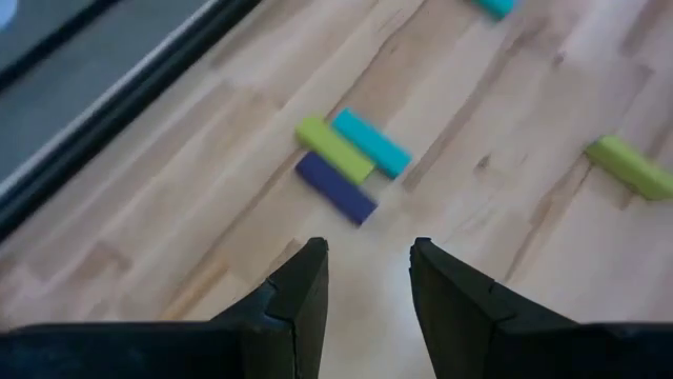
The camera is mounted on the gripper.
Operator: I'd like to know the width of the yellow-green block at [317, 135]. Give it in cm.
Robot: Approximately 2.5 centimeters
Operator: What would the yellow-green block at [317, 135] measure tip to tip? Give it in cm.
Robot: Approximately 7.4 centimeters
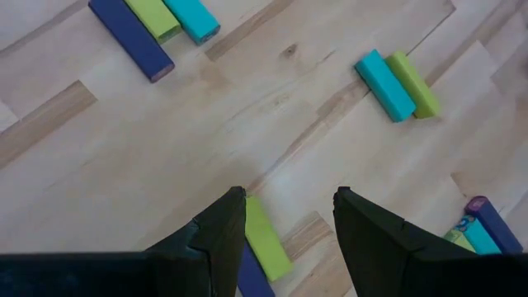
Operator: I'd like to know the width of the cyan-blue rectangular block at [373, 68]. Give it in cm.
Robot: Approximately 2.6 centimeters
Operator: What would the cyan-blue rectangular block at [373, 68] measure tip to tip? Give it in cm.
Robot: Approximately 7.5 centimeters
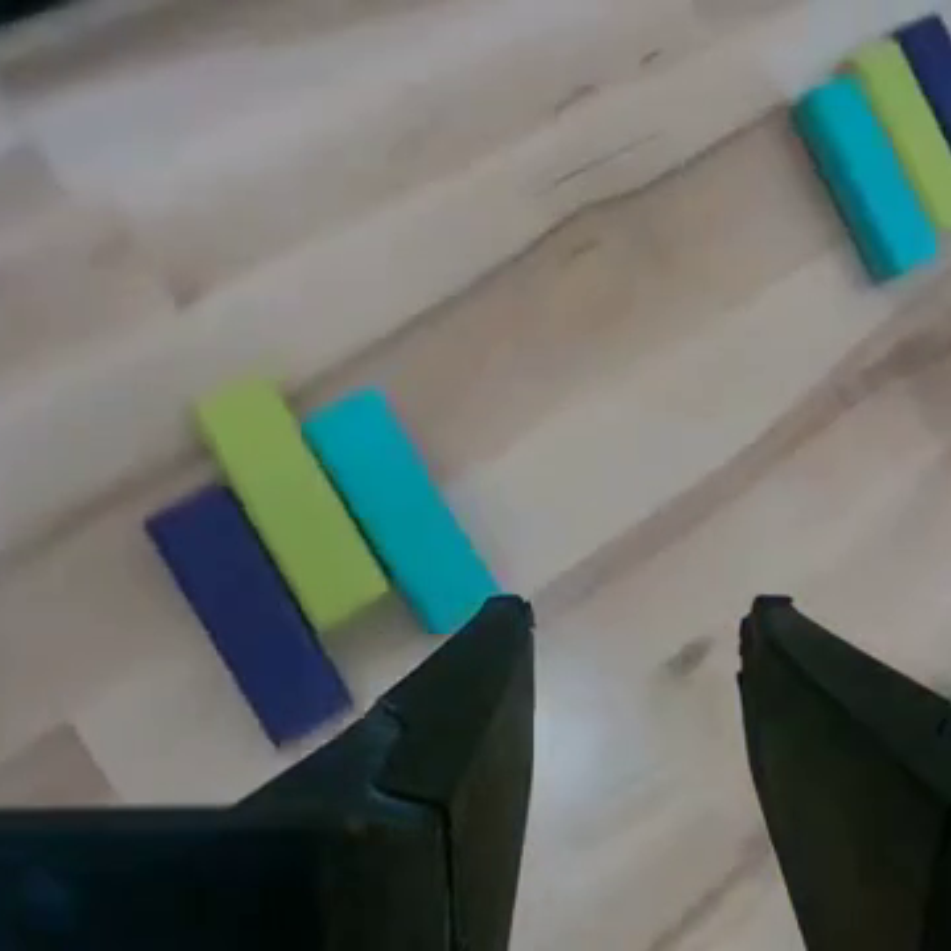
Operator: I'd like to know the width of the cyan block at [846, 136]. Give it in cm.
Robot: Approximately 2.6 centimeters
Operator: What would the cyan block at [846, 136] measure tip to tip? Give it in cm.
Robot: Approximately 7.4 centimeters
